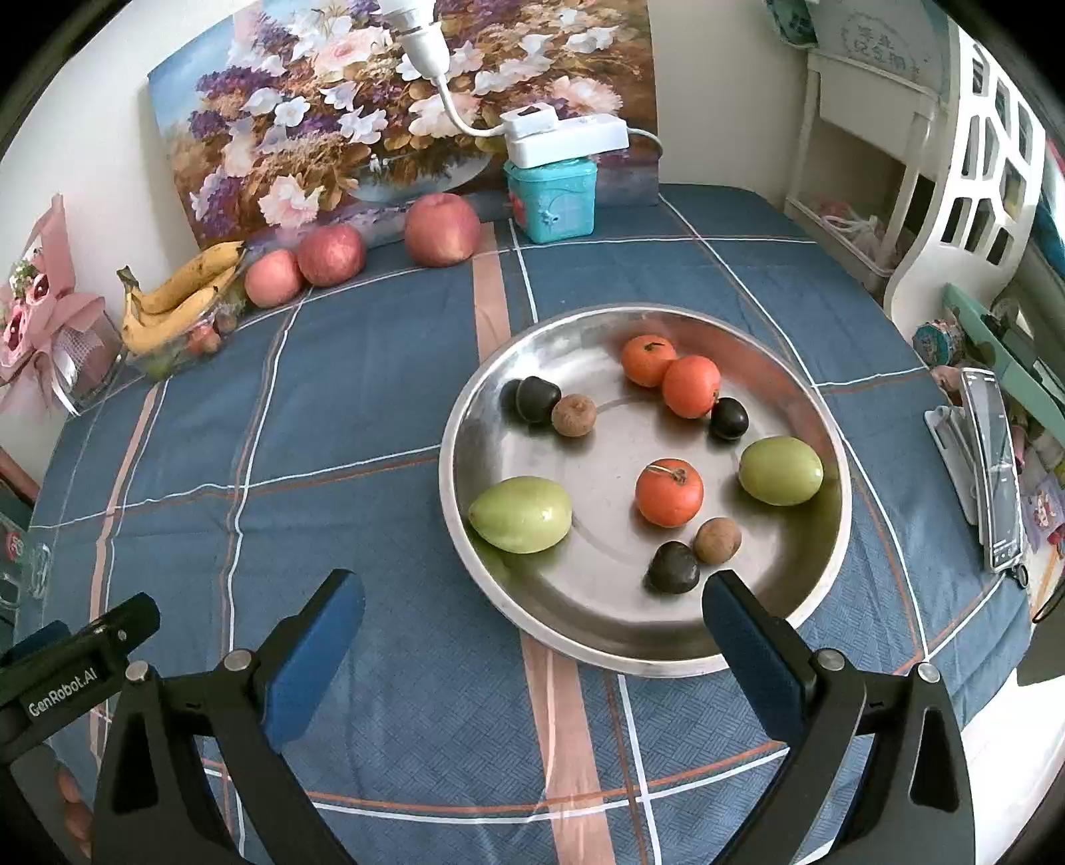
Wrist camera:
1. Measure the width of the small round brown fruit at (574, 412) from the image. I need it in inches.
1.0
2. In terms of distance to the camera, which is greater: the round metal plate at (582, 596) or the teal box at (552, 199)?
teal box
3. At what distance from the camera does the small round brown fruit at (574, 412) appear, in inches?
9.1
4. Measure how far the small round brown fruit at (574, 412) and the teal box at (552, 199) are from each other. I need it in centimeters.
24.0
